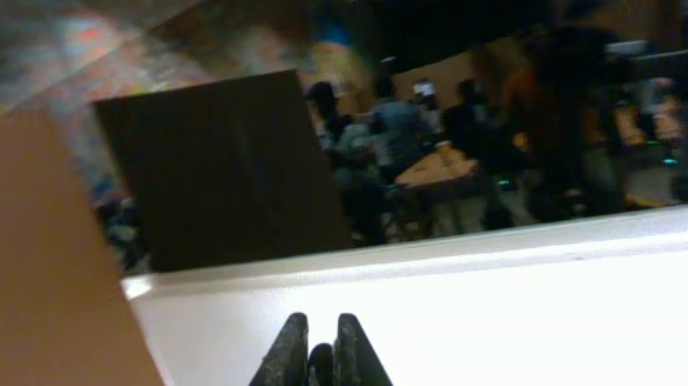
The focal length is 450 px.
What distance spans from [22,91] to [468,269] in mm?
3161

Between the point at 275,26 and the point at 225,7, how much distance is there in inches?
18.93

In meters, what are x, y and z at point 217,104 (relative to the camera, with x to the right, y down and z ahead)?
(-0.348, -0.244, 1.204)

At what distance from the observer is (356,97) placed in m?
3.931

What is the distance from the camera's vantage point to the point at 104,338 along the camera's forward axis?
0.842 metres

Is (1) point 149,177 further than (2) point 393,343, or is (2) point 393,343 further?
(1) point 149,177

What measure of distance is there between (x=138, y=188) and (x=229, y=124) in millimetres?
357

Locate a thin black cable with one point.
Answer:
[320,367]

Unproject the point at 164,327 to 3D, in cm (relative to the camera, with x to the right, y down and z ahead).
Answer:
(-36.2, 27.0, 89.6)

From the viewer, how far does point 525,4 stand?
11.357 ft

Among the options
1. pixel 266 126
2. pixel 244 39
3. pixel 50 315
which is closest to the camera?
pixel 50 315

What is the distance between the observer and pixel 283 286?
72.8 centimetres

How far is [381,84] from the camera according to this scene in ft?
13.135

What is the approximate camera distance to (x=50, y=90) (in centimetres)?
280.6

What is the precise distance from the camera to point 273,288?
0.738 metres

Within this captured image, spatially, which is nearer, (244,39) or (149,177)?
(149,177)

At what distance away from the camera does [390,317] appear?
0.656 meters

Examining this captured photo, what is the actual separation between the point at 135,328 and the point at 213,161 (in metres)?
0.441
